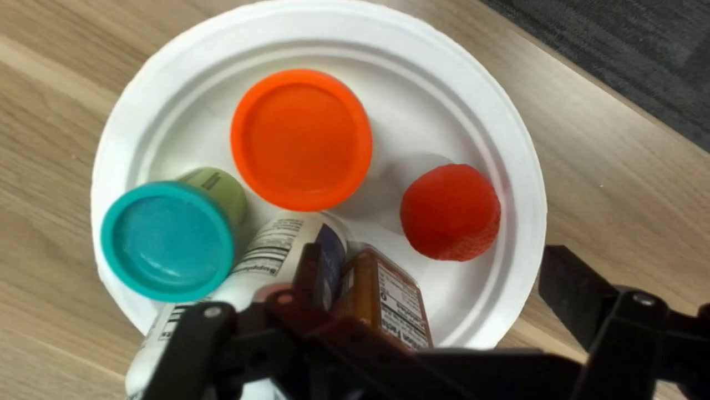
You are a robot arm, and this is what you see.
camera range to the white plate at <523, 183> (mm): 186
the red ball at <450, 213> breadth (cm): 4.4
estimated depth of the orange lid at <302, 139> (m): 0.142
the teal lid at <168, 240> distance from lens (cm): 16.1
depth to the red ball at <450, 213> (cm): 17.3
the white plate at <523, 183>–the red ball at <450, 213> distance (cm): 4.0
